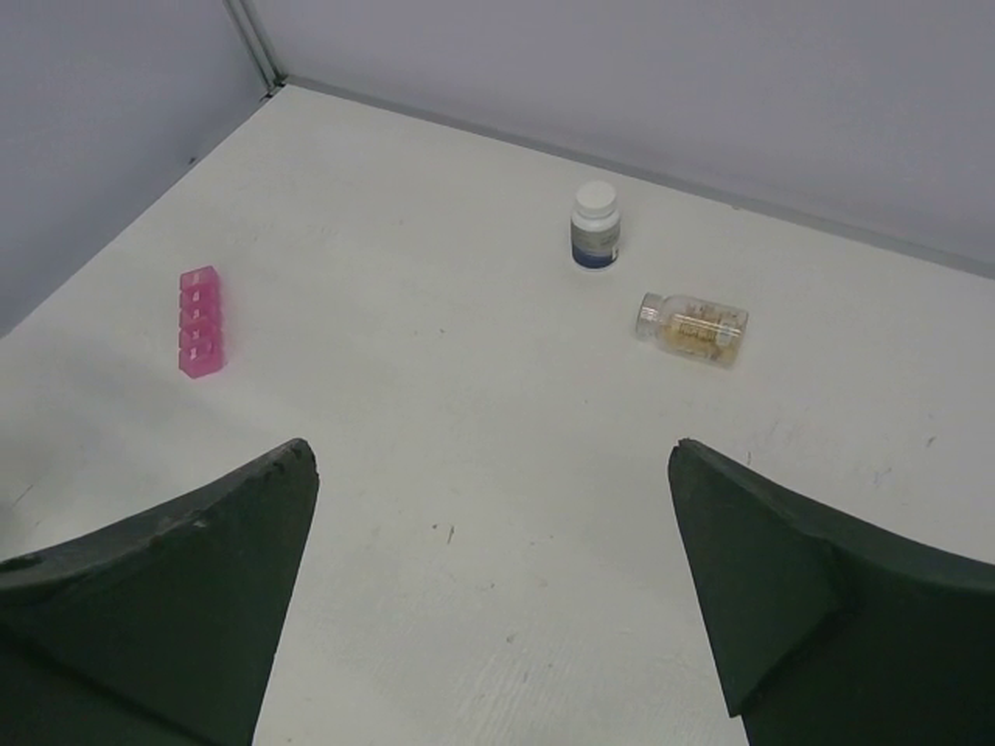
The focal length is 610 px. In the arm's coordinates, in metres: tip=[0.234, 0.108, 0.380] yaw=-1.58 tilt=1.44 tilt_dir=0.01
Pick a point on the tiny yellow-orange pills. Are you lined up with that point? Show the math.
Tiny yellow-orange pills: pixel (697, 327)
Going straight down, the gripper lands at: (559, 654)
Offset right in the picture: about 0.141 m
Offset up in the picture: about 0.269 m
Picture right, in the arm's axes = (cos(yaw), sin(yaw)) = (cos(-1.58), sin(-1.58)) = (-0.009, -1.000)
Picture up, in the arm's axes = (-sin(yaw), cos(yaw)) = (1.000, -0.009)
Move = offset right * picture right + offset up * picture up = 0.141 * (-0.009, -1.000) + 0.269 * (1.000, -0.009) = (0.268, -0.143) m
Target = tip + move = (0.234, 0.108) + (0.268, -0.143) = (0.502, -0.035) m
Length of the move = sqrt(0.268^2 + (-0.143)^2) = 0.304 m
Lined up (within 0.02 m)? 0.304 >= 0.02, so no
